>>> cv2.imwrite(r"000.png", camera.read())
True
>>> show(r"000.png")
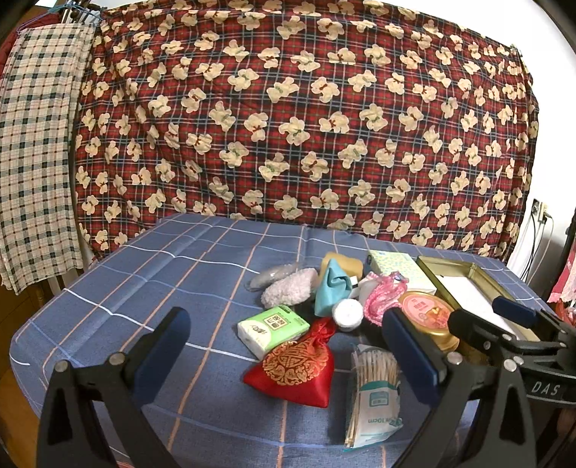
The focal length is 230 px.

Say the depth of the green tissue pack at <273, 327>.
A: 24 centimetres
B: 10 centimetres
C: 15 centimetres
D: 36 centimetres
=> A
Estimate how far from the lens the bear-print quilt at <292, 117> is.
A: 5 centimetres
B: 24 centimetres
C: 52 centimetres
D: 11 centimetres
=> C
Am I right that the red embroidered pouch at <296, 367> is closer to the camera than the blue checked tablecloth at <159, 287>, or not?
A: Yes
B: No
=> A
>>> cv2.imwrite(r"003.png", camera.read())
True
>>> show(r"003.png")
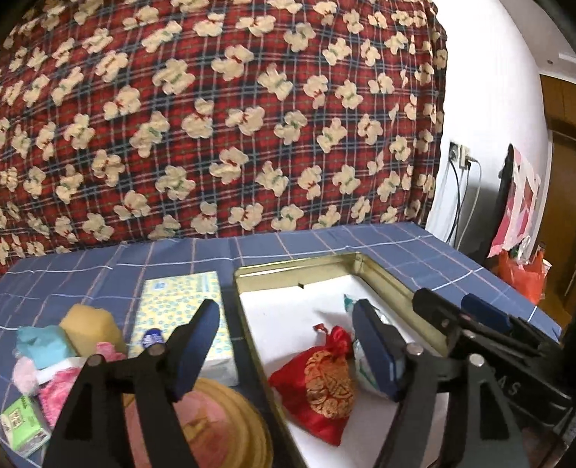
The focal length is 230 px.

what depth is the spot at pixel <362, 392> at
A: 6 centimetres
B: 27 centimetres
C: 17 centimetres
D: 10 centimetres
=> C
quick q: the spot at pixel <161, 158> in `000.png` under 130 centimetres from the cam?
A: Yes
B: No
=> A
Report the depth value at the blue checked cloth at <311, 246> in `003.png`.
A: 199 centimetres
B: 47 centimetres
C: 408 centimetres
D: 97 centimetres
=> B
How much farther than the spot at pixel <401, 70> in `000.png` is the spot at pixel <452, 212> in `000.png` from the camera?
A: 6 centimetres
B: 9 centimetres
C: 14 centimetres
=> C
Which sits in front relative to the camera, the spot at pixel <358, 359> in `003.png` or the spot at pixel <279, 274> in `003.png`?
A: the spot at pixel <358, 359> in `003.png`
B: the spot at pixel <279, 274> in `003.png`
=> A
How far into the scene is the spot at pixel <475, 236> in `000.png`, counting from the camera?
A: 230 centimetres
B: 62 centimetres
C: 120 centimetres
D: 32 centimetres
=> B
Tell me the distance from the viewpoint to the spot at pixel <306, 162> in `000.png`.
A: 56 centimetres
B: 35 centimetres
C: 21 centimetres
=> A
